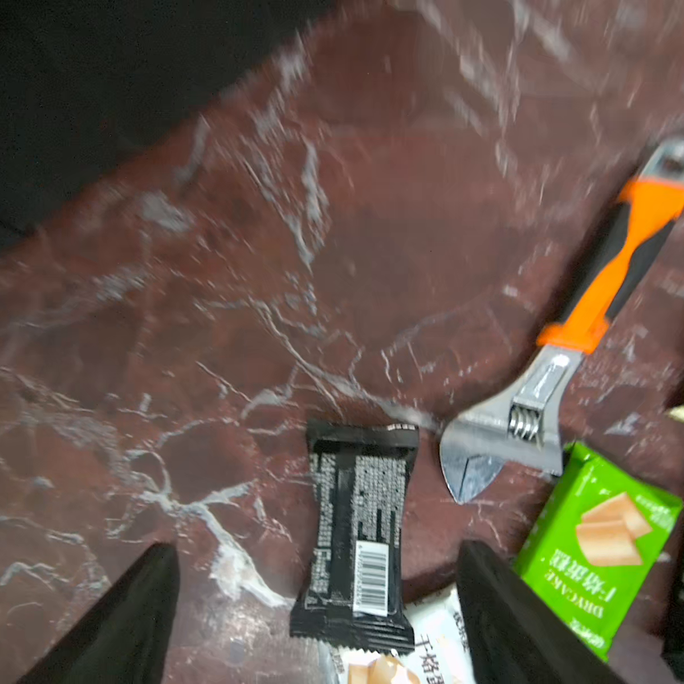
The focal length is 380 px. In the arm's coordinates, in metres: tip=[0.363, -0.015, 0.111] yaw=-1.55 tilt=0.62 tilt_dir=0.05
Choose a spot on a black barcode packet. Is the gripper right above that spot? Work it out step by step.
Black barcode packet: at (352, 534)
Going straight down, the gripper lands at: (319, 484)
Error right in the image ≈ 0.015 m
Error up in the image ≈ -0.020 m
Image right, in the arm's axes = (cos(yaw), sin(yaw)) = (cos(-1.55), sin(-1.55)) = (0.021, -1.000)
Image up, in the arm's axes = (-sin(yaw), cos(yaw)) = (1.000, 0.021)
Move = error right × image right + error up × image up = 0.015 × (0.021, -1.000) + (-0.020) × (1.000, 0.021) = (-0.020, -0.015) m
Goal = tip + move = (0.363, -0.015) + (-0.020, -0.015) = (0.343, -0.030) m
Distance to move = √((-0.020)² + (-0.015)²) = 0.025 m
Lined up (within 0.02 m)? 0.025 ≥ 0.02, so no
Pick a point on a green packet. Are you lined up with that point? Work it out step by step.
Green packet: at (594, 551)
Going straight down, the gripper lands at: (319, 484)
Error right in the image ≈ 0.122 m
Error up in the image ≈ -0.027 m
Image right, in the arm's axes = (cos(yaw), sin(yaw)) = (cos(-1.55), sin(-1.55)) = (0.021, -1.000)
Image up, in the arm's axes = (-sin(yaw), cos(yaw)) = (1.000, 0.021)
Move = error right × image right + error up × image up = 0.122 × (0.021, -1.000) + (-0.027) × (1.000, 0.021) = (-0.024, -0.123) m
Goal = tip + move = (0.363, -0.015) + (-0.024, -0.123) = (0.339, -0.138) m
Distance to move = √((-0.024)² + (-0.123)²) = 0.125 m
Lined up (within 0.02 m)? 0.125 ≥ 0.02, so no
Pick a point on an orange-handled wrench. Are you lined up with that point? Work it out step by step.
Orange-handled wrench: at (600, 297)
Going straight down, the gripper lands at: (319, 484)
Error right in the image ≈ 0.135 m
Error up in the image ≈ 0.080 m
Image right, in the arm's axes = (cos(yaw), sin(yaw)) = (cos(-1.55), sin(-1.55)) = (0.021, -1.000)
Image up, in the arm's axes = (-sin(yaw), cos(yaw)) = (1.000, 0.021)
Move = error right × image right + error up × image up = 0.135 × (0.021, -1.000) + 0.080 × (1.000, 0.021) = (0.083, -0.133) m
Goal = tip + move = (0.363, -0.015) + (0.083, -0.133) = (0.446, -0.148) m
Distance to move = √(0.083² + (-0.133)²) = 0.157 m
Lined up (within 0.02 m)? 0.157 ≥ 0.02, so no
